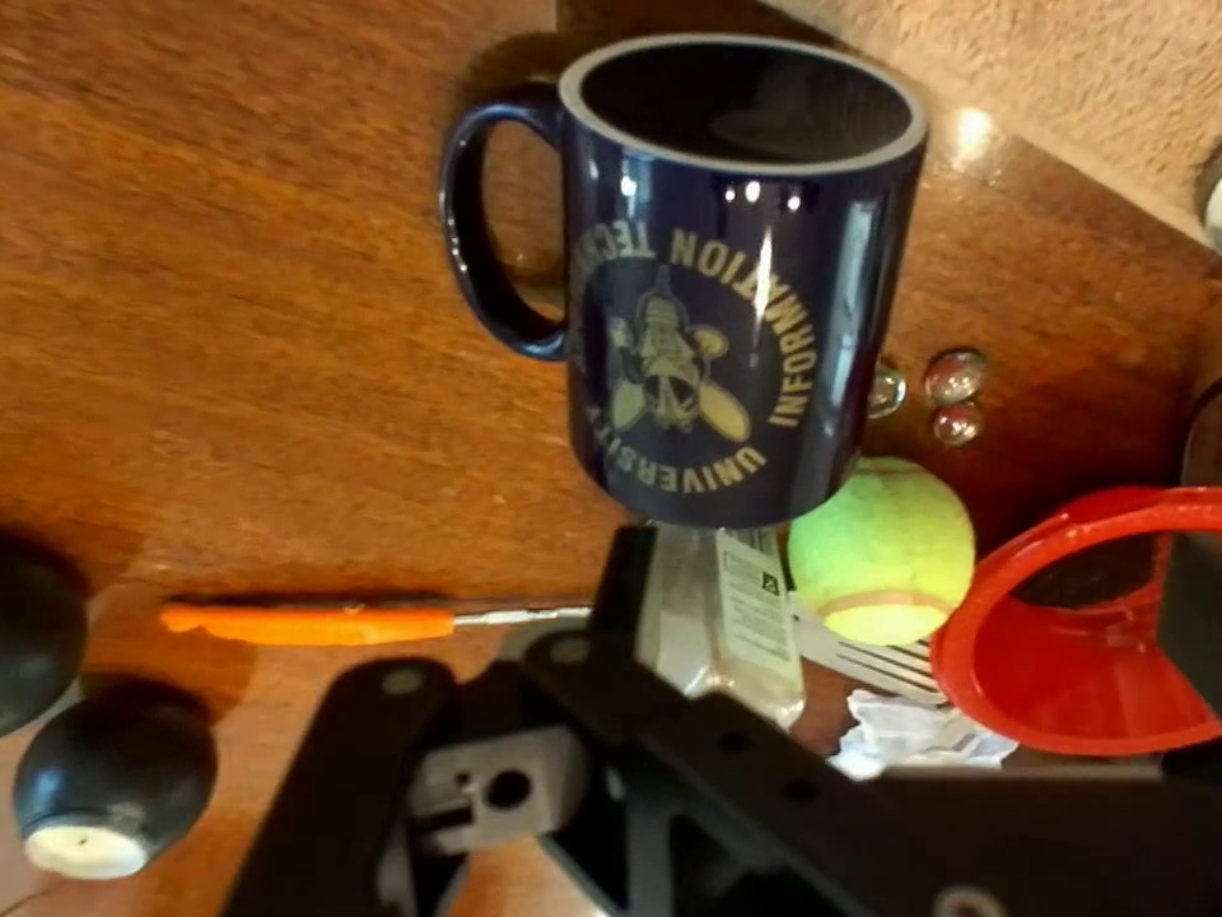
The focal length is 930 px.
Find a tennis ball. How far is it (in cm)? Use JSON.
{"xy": [884, 548], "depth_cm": 29.1}
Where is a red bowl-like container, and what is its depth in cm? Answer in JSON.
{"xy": [1091, 696], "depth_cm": 39.3}
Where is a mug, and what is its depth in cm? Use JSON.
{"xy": [735, 320], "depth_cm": 19.5}
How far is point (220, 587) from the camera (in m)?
0.35
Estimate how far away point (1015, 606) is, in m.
0.39
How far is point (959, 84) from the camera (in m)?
0.24
